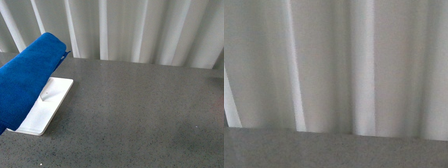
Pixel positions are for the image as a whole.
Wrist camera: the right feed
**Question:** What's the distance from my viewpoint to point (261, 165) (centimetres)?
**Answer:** 60.9cm.

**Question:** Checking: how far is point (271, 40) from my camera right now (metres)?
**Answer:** 0.692m.

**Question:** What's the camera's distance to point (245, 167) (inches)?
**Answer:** 23.9in.

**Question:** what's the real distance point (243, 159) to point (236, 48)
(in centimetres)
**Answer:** 22.9cm.

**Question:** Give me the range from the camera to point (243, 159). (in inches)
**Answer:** 24.8in.

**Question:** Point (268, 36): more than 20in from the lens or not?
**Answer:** Yes.

